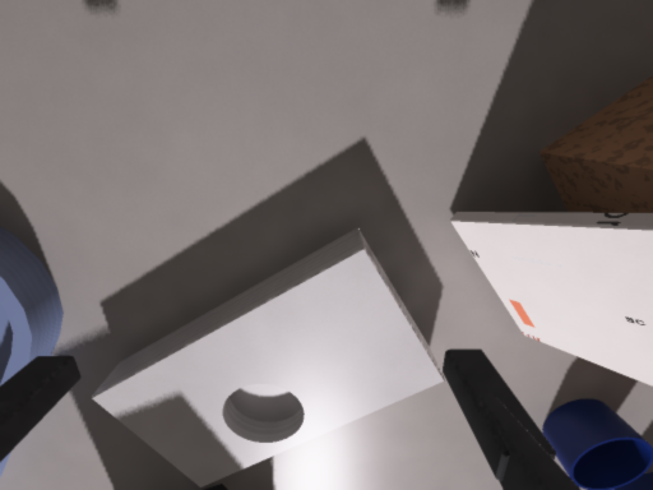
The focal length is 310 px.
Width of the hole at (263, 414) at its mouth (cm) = 3.4
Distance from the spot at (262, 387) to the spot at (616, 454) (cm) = 18.1
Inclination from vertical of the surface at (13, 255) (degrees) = 0
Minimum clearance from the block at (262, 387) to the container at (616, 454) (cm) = 7.9
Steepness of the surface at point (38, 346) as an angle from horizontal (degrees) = 90
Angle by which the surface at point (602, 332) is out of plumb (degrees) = 25
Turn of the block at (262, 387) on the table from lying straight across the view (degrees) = 31
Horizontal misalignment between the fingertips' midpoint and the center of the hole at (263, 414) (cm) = 5.8
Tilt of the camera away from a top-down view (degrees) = 22
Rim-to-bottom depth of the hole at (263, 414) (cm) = 1.0
